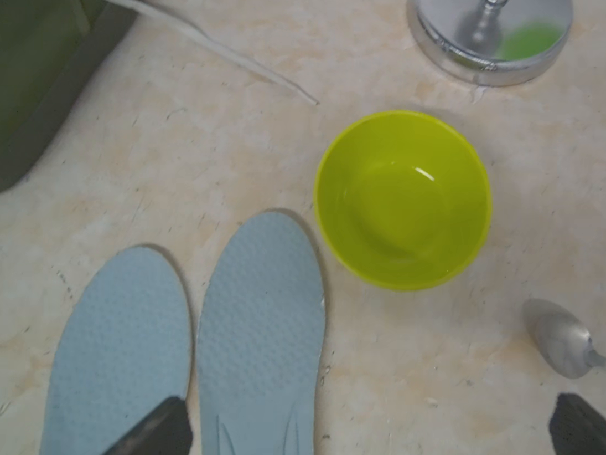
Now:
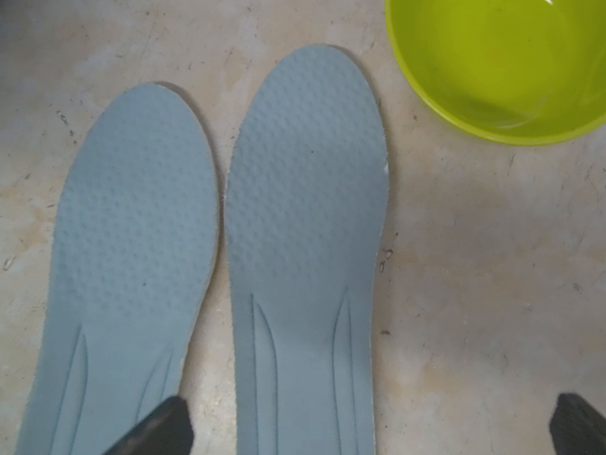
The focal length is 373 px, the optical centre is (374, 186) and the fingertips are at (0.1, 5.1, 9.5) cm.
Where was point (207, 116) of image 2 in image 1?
[183, 268]
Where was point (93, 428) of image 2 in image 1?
out of view
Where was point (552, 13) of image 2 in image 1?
[433, 185]
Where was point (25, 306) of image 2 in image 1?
[16, 447]
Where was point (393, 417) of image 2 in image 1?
out of view
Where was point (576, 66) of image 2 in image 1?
[451, 222]
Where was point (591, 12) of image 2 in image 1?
[456, 188]
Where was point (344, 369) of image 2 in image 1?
out of view
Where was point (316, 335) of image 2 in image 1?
[270, 444]
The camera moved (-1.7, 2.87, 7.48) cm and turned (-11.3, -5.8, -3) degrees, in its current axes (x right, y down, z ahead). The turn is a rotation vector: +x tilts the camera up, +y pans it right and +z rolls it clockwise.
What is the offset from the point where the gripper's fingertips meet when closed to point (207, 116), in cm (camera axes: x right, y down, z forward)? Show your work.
In image 1: (183, 268)
Lens distortion: small, but non-square pixels can throw off triangulation
Depth by eye ≈ 19.9 cm
Right of the camera ≈ -8.9 cm
Down from the camera ≈ -3.5 cm
From the fingertips = (right, down, depth) − fingertips = (-8.9, -3.5, 19.9) − (0.1, 5.1, 9.5) = (-9.0, -8.6, 10.4) cm
Between the fingers? no
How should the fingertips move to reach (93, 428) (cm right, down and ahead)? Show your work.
In image 1: out of view, so can't triangulate
Depth by eye ≈ 17.5 cm
Right of the camera ≈ -13.3 cm
Down from the camera ≈ 10.6 cm
From the fingertips = (right, down, depth) − fingertips = (-13.3, 10.6, 17.5) − (0.1, 5.1, 9.5) = (-13.4, 5.5, 8.0) cm
Between the fingers? no
